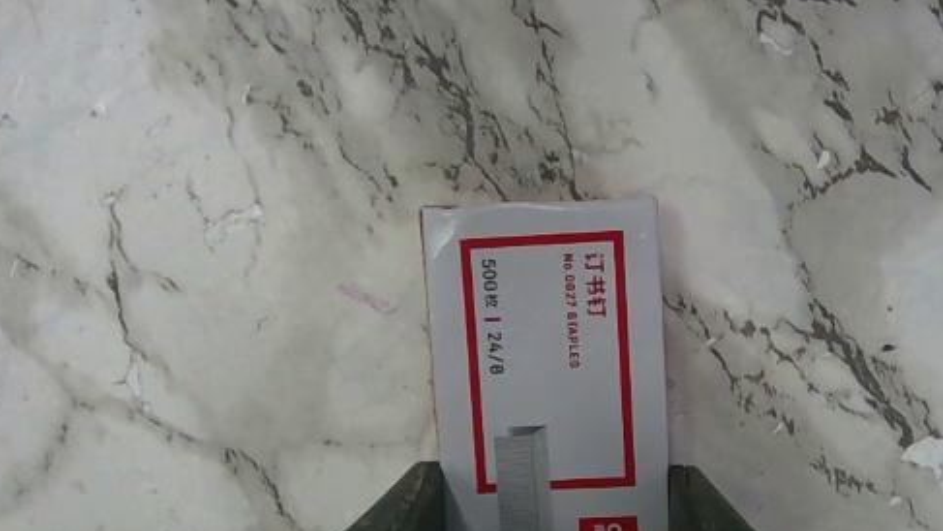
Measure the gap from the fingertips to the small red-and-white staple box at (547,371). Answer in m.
approximately 0.020 meters
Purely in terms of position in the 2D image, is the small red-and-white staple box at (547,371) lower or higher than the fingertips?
higher
